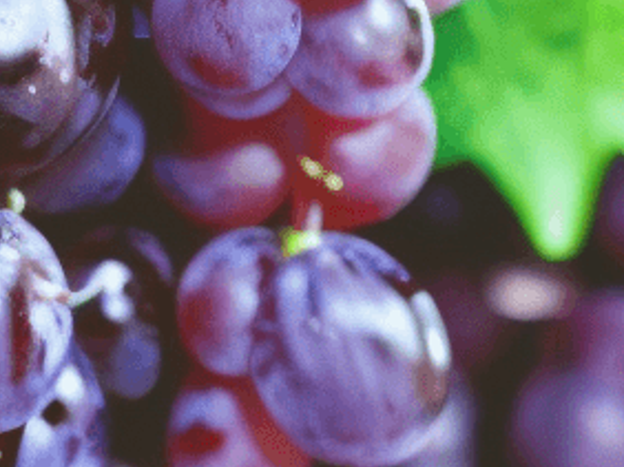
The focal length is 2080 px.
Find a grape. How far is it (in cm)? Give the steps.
Position in the image: (350, 355)
Edge pixels: (315, 242), (386, 465)
Size in pixels = √((386 - 315)² + (465 - 242)²) = 234 px
True size ≈ 2.0 cm
Distance from the camera = focal length · true size / size in pixels = 2080 · 2.0 / 234 = 17.8 cm
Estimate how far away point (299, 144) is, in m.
0.187
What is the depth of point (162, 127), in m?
0.183
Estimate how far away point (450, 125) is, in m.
0.229
